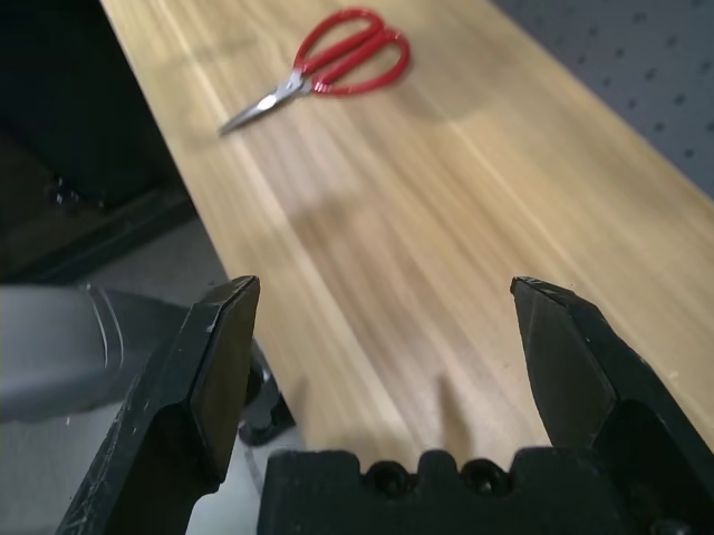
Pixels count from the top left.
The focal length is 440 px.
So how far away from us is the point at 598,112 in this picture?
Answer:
~30.2 centimetres
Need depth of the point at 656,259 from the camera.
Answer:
~25.4 centimetres
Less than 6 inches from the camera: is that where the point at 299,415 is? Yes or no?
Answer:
no
